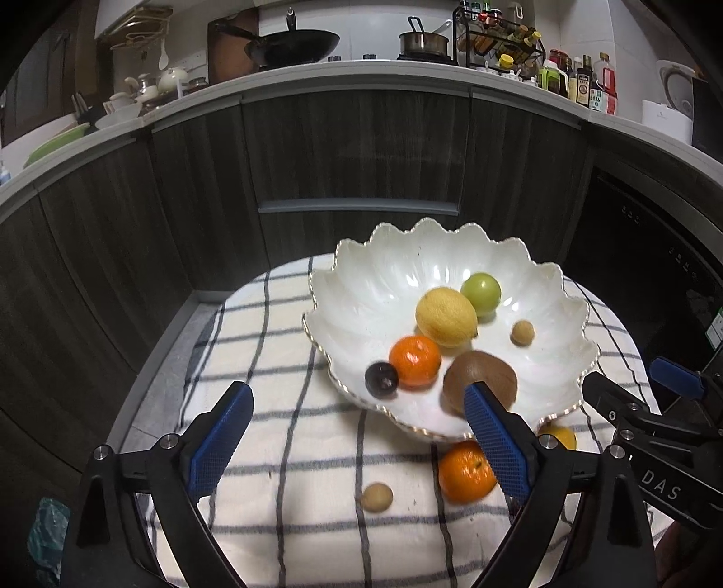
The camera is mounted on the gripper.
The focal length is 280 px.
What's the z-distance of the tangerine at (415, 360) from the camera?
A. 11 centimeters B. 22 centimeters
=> B
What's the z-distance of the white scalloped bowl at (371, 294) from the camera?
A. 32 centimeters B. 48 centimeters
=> A
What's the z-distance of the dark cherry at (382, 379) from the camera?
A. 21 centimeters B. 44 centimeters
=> A
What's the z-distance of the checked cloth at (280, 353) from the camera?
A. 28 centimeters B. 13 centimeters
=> A
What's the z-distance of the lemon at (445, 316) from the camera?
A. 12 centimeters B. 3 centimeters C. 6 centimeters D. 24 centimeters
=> D
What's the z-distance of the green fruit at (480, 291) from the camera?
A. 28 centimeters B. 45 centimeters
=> A
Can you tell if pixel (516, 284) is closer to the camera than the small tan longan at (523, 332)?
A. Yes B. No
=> B
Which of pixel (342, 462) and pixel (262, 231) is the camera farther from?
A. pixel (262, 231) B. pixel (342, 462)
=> A
